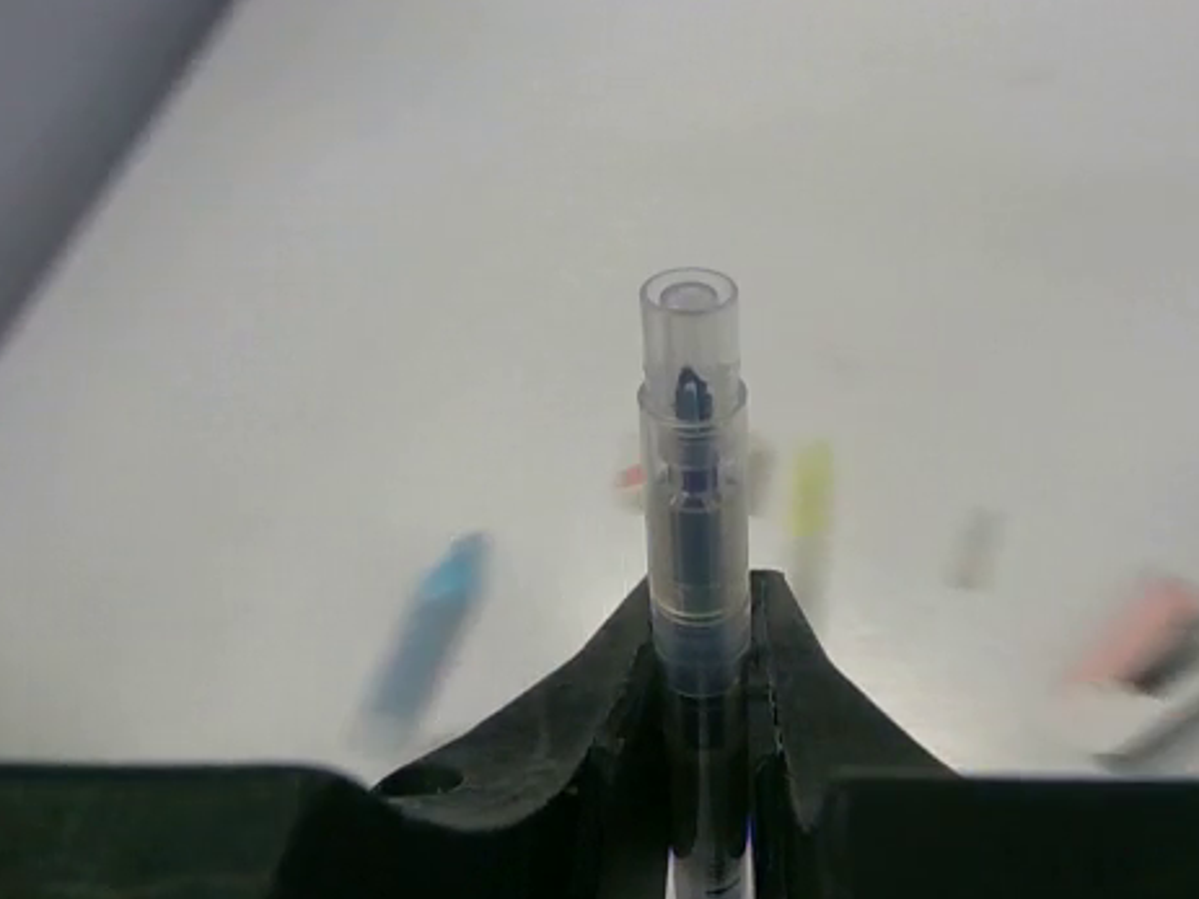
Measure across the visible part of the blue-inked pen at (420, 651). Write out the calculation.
Actual size: about 10.4 cm
Endpoints: (376, 747), (476, 534)
Apparent size = sqrt((476 - 376)^2 + (747 - 534)^2) = 235 px
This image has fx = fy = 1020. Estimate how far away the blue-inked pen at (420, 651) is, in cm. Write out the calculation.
Depth = focal length * actual size / apparent size = 1020 * 10.4 / 235 = 45.1 cm
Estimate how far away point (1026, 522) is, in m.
0.396
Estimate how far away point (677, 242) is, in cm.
50.7
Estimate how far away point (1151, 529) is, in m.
0.380
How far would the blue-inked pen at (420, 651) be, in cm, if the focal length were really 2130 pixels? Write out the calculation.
Depth = focal length * actual size / apparent size = 2130 * 10.4 / 235 = 94.3 cm
